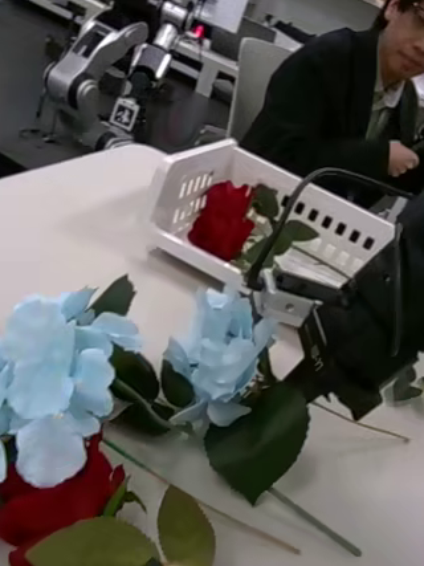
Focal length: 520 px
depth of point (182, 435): 44.3 cm
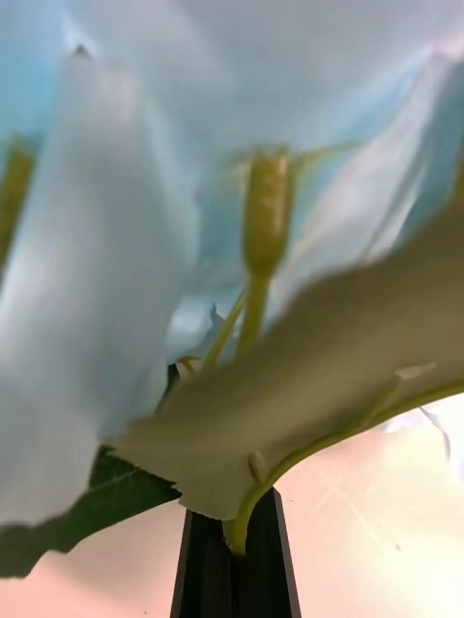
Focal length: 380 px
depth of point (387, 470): 12.7 cm
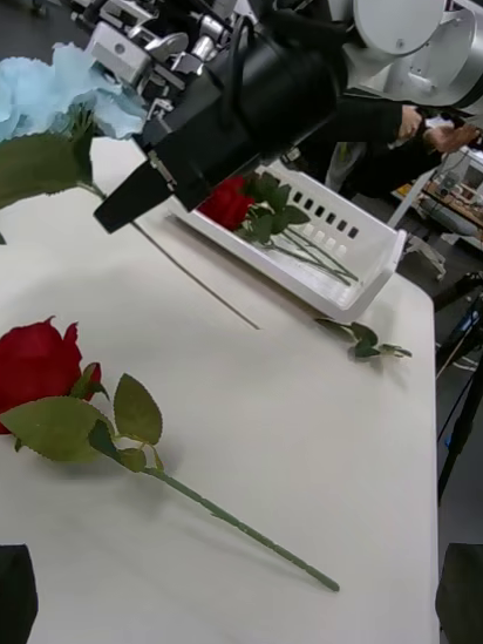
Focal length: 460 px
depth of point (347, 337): 69.0 cm
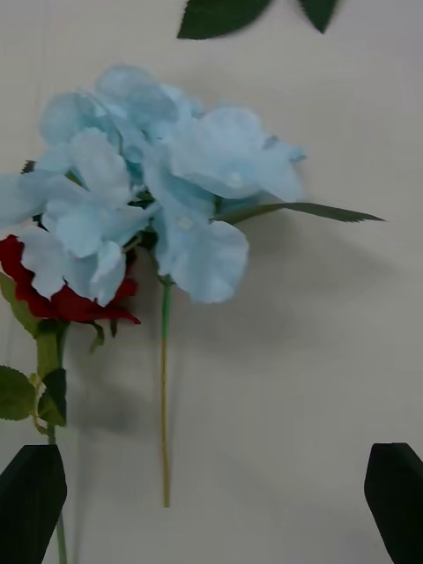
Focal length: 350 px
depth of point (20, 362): 28.4 cm
